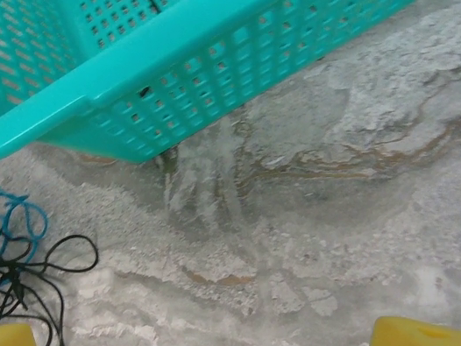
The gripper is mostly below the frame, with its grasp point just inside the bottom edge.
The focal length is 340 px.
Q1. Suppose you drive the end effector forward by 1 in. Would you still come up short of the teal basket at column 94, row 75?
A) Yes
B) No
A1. A) Yes

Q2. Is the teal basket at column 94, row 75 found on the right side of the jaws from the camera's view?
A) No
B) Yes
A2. A) No

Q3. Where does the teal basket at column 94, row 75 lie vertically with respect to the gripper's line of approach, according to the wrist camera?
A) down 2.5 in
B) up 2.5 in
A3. B) up 2.5 in

